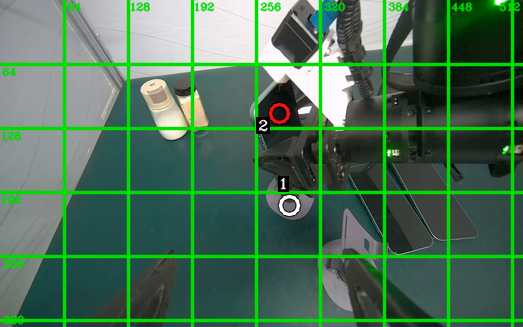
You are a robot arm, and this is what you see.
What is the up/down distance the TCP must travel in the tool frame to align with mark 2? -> Up 35 mm.
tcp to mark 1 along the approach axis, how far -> Around 191 mm.
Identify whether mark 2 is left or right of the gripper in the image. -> Right.
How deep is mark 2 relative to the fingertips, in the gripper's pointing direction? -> Around 148 mm.
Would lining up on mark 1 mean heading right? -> Yep.
